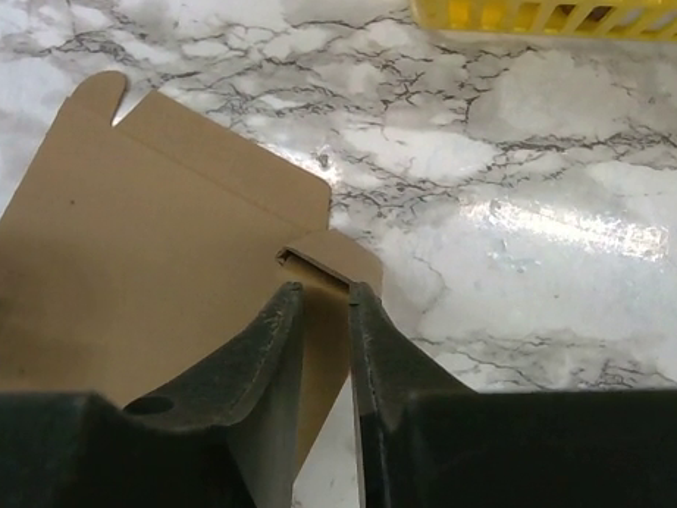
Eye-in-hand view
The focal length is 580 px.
Q1. How far apart are pixel [141, 385] and pixel [429, 106] in real space, point to point, in inches? Just the number.
A1. 8.1

Q2. what is distance of pixel [429, 106] to the camera
Answer in inches. Just the number.
A2. 11.3

Q3. Which one is less deep in the scene, pixel [141, 385] or pixel [124, 436]?
A3. pixel [124, 436]

Q4. Where along the depth axis is pixel [423, 49], counting from the camera, in inches? Just the number.
A4. 11.2

Q5. How much distance separates the camera from pixel [241, 100], in inches? Just the number.
A5. 11.7

Q6. Compute the depth of pixel [241, 25] in camera coordinates. Answer in inches. Just the number.
A6. 11.6

Q7. What's the z-distance of pixel [329, 175] from the camera, in inches? Just the number.
A7. 11.5

Q8. what is distance between pixel [423, 49] and pixel [241, 100]
Answer in inches. Just the number.
A8. 3.8

